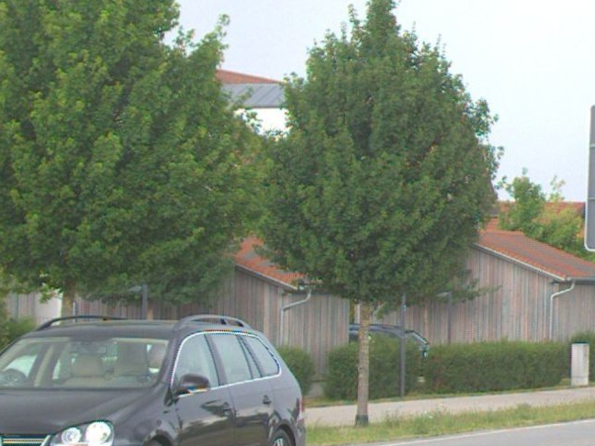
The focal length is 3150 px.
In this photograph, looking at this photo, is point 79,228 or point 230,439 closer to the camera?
point 230,439

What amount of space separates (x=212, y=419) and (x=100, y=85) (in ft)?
53.9

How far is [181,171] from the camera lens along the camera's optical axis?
126 feet

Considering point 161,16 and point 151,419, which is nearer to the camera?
point 151,419

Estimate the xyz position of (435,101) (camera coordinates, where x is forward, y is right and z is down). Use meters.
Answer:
(49.81, 2.19, -1.91)

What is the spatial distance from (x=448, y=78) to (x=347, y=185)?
232 cm

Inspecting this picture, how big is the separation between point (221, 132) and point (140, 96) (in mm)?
1124

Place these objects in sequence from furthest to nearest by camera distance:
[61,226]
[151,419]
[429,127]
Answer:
[429,127] > [61,226] > [151,419]

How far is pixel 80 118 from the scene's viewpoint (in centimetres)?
3791

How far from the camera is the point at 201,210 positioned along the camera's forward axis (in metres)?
38.4

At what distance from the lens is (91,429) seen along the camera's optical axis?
70.0 ft

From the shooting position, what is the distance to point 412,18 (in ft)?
167

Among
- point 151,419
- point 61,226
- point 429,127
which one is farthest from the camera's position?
point 429,127

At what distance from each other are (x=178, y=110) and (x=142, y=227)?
1.47m

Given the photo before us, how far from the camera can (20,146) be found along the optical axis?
126 feet

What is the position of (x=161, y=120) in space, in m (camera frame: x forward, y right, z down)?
(38.26, -1.65, -1.23)

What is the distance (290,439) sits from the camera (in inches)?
931

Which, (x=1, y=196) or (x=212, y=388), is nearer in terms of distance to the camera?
(x=212, y=388)

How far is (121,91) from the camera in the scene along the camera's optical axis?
38550 mm

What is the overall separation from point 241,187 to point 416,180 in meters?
9.77

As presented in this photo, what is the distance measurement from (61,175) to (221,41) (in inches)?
103

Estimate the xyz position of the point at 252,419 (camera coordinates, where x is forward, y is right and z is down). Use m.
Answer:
(22.68, -0.33, 1.41)

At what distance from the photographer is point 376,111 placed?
50090 millimetres
